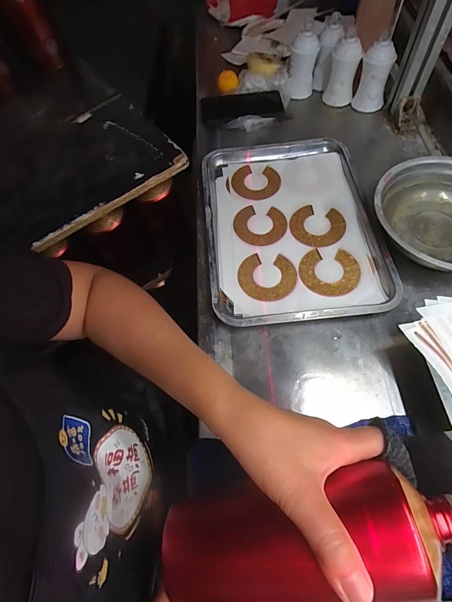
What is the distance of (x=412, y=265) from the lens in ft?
1.431

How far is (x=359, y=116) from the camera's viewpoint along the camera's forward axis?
0.626m

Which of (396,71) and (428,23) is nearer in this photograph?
(428,23)

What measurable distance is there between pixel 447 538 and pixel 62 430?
0.876 feet

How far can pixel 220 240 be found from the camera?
1.587 ft

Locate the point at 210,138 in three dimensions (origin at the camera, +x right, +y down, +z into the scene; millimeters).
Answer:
(-32, -332, 638)

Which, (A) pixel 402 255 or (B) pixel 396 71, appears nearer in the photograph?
(A) pixel 402 255

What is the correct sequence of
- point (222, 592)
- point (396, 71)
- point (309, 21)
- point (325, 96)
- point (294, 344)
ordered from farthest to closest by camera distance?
point (309, 21), point (325, 96), point (396, 71), point (294, 344), point (222, 592)

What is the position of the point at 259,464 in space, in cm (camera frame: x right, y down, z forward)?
(2.2, 10.5, 20.0)

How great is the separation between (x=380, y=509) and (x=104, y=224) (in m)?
0.480

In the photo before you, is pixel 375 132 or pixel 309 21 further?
pixel 309 21

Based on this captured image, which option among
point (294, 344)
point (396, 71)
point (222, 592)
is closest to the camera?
point (222, 592)

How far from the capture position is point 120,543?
261 millimetres

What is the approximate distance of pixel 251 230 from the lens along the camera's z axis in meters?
0.495

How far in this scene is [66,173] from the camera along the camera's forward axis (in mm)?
491

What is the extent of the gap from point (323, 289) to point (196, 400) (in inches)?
10.71

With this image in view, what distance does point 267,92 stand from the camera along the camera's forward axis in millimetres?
658

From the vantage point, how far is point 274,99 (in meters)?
0.660

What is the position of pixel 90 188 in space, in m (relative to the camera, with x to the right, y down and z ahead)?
(-0.199, -0.166, 0.460)

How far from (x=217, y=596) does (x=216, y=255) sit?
1.208 ft

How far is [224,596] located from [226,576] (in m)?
0.013

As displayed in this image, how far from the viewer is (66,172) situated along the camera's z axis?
0.494 m

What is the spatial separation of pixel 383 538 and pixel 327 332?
0.809ft
